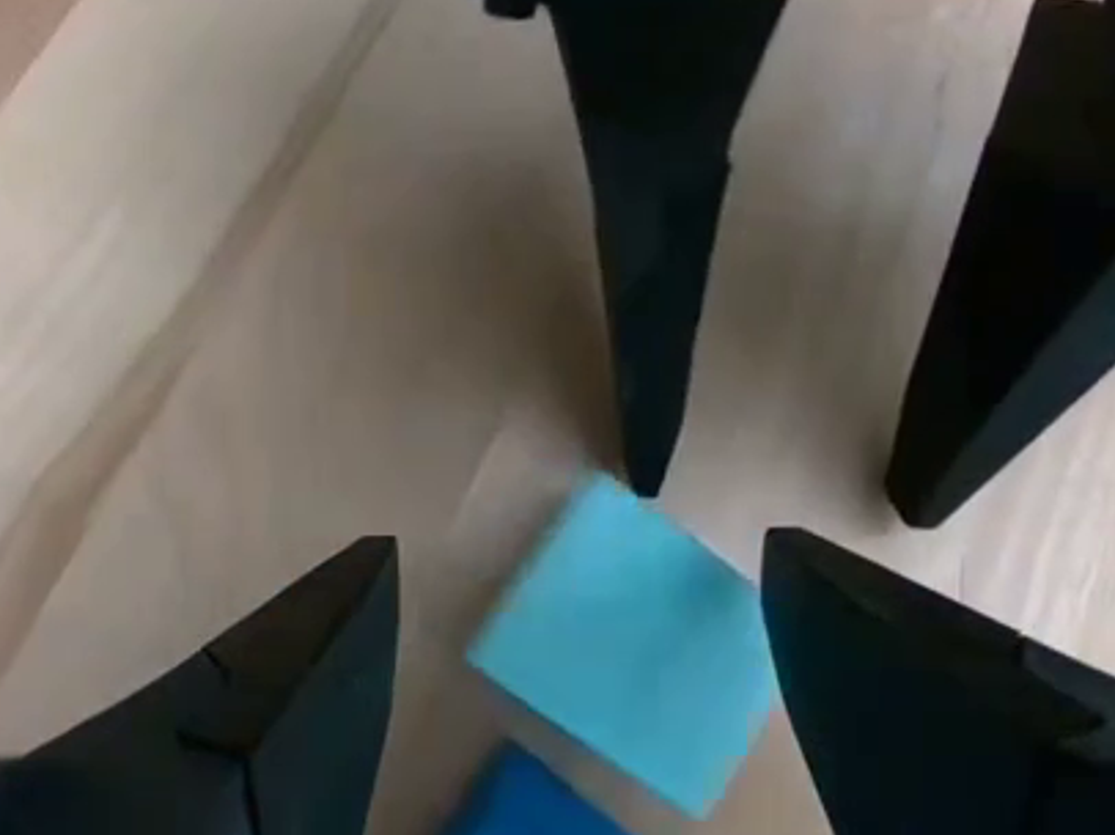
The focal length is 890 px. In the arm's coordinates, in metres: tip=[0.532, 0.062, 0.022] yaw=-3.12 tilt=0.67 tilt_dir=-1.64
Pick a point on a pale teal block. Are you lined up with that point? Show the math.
Pale teal block: at (622, 644)
Spot straight below the gripper: (565, 584)
Error right in the image ≈ 0.008 m
Error up in the image ≈ -0.008 m
Image right, in the arm's axes = (cos(yaw), sin(yaw)) = (cos(-3.12), sin(-3.12)) = (-1.000, -0.022)
Image up, in the arm's axes = (-sin(yaw), cos(yaw)) = (0.022, -1.000)
Move = error right * image right + error up * image up = 0.008 * (-1.000, -0.022) + (-0.008) * (0.022, -1.000) = (-0.008, 0.008) m
Target = tip + move = (0.532, 0.062) + (-0.008, 0.008) = (0.524, 0.070) m
Length of the move = sqrt((-0.008)^2 + 0.008^2) = 0.011 m
Lined up (within 0.02 m)? 0.011 < 0.02, so yes
